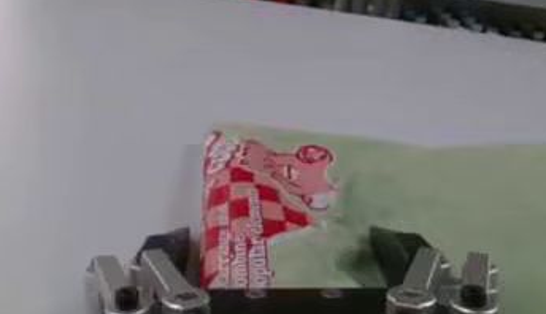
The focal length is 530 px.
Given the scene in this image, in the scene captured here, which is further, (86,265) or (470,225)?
(470,225)

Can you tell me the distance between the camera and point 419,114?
39.3 cm

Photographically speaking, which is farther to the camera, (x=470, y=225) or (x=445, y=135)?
(x=445, y=135)

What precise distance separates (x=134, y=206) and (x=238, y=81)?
0.17m

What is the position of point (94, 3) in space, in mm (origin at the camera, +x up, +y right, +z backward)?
(145, -170, -480)

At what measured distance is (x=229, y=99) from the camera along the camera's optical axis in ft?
1.20

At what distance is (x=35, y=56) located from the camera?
373 millimetres

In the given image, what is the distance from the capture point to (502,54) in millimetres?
548

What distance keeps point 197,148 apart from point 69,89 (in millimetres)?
104

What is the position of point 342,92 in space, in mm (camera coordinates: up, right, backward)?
(50, 53, -403)

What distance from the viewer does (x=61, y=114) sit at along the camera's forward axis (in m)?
0.31

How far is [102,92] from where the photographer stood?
34.4 cm

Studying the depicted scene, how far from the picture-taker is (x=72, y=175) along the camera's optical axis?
10.46 inches

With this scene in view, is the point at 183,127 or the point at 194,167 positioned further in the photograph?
the point at 183,127

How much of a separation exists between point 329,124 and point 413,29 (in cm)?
27.5

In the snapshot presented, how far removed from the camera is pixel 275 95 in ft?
1.25

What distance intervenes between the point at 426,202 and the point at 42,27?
1.081 ft

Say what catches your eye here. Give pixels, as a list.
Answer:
- shirt [537, 227]
